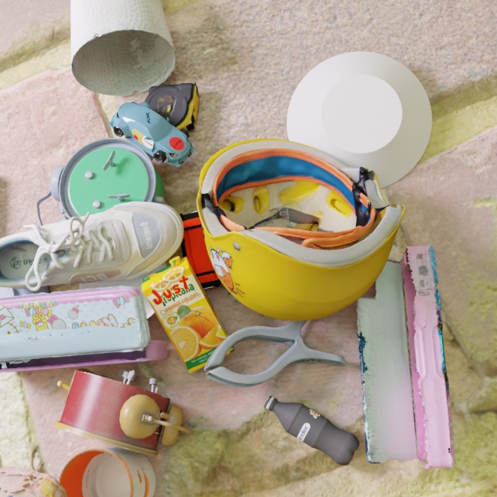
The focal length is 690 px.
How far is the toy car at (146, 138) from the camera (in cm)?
83.8
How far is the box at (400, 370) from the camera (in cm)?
74.2
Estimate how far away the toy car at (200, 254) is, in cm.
83.1
